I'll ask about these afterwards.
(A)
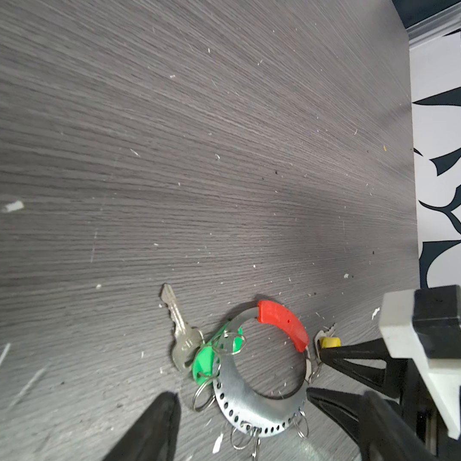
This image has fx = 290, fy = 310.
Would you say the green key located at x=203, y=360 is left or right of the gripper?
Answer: Left.
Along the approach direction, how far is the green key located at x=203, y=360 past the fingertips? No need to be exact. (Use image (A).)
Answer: About 8 centimeters.
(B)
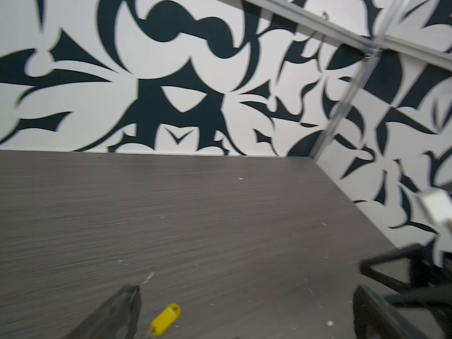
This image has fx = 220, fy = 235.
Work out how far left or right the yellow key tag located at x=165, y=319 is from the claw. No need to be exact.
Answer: Left by 11 centimeters.
